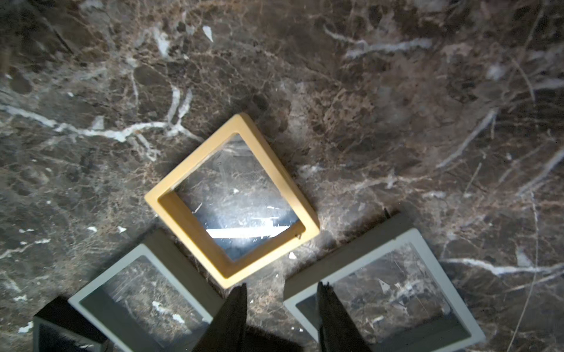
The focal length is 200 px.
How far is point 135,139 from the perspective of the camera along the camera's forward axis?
0.146m

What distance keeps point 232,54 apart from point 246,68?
0.038 ft

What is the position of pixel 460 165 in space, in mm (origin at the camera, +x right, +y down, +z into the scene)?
(120, -10, 130)

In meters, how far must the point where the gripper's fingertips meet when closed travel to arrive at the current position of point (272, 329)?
0.128

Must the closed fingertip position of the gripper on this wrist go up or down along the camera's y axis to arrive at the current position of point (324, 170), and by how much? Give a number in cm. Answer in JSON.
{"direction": "up", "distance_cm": 5.7}

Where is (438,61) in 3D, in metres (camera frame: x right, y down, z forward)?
(0.092, -0.065, 0.114)

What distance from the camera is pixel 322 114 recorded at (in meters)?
0.129

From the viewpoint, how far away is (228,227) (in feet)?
0.531

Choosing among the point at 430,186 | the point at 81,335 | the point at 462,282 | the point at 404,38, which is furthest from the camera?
the point at 81,335

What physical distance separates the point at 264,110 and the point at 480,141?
0.455 ft

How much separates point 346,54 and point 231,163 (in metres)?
0.099

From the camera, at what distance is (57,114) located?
5.71 inches

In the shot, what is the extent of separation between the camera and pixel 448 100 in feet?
0.392

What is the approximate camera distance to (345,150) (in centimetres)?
13.4

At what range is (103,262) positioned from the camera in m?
0.186

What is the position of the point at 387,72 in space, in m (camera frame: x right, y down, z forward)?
(0.065, -0.061, 0.118)

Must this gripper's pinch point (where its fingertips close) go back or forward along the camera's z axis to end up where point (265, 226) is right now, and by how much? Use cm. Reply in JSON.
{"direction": "forward", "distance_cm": 6.3}

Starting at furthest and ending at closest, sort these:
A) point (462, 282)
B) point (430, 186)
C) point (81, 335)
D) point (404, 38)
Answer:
point (81, 335) → point (462, 282) → point (430, 186) → point (404, 38)

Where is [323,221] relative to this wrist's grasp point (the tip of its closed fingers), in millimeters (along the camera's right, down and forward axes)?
(33, -22, 57)

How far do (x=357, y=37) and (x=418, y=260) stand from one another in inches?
6.09

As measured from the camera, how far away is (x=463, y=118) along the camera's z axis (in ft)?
0.399

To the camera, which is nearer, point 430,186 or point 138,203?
point 430,186

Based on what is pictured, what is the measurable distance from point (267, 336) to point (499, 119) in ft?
0.796

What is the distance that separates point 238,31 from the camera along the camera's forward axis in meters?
0.119

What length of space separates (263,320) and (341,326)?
15.1cm

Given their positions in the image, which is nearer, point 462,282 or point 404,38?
point 404,38

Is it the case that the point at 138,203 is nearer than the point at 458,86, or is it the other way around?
the point at 458,86
